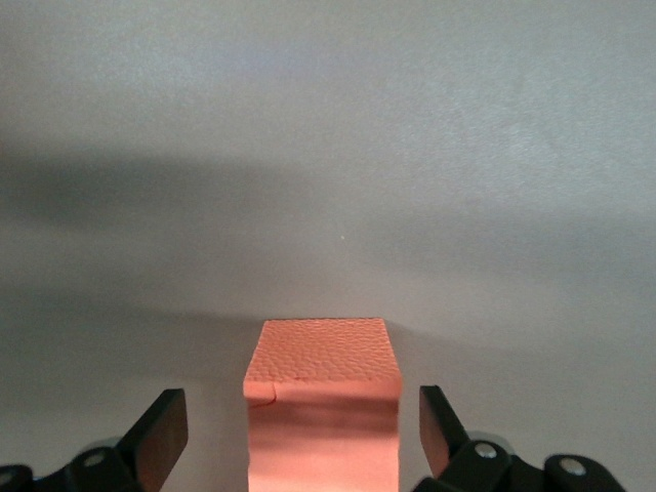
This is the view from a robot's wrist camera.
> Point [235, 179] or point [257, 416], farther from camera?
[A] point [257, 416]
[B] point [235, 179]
[B] point [235, 179]
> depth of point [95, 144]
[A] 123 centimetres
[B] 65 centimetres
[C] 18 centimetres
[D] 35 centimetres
[C] 18 centimetres
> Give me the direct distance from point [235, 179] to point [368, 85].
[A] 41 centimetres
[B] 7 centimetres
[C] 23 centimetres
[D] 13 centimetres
[B] 7 centimetres
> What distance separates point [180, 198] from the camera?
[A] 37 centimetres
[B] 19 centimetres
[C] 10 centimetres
[B] 19 centimetres
